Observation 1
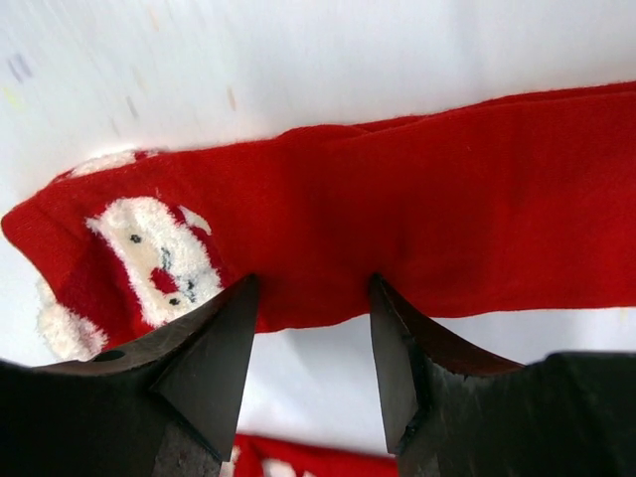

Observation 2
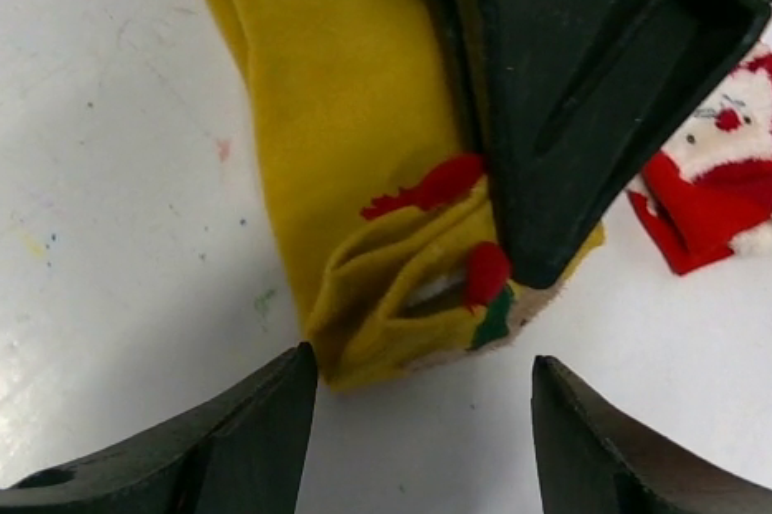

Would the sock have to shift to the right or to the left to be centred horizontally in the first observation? Left.
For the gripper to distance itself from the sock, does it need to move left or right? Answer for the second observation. Left.
